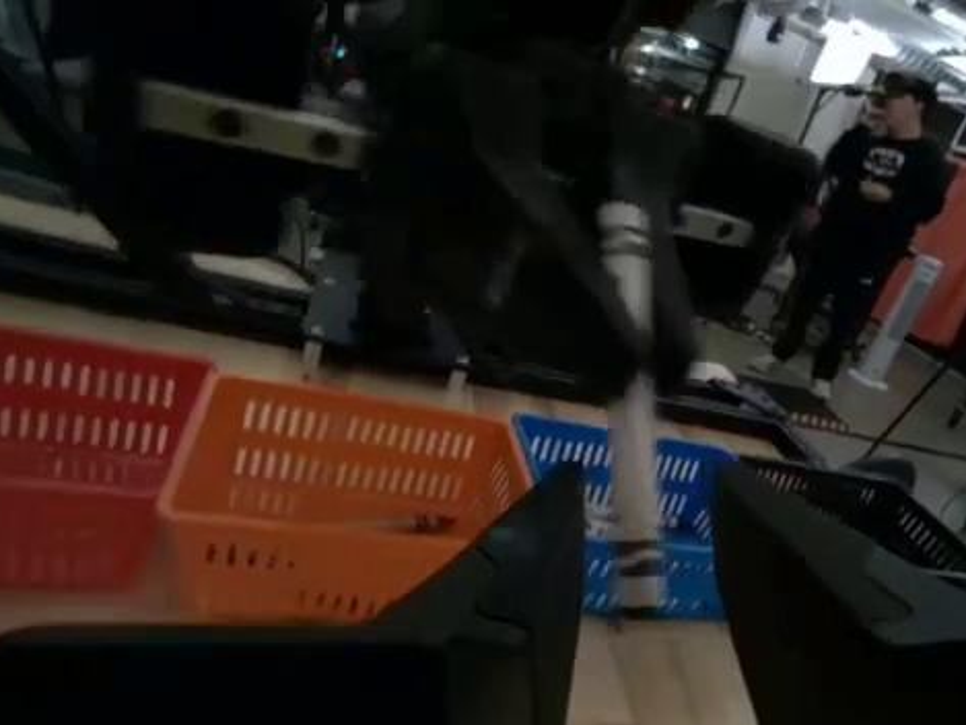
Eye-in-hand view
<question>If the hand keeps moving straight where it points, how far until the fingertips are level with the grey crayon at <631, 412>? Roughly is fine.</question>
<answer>0.02 metres or so.</answer>
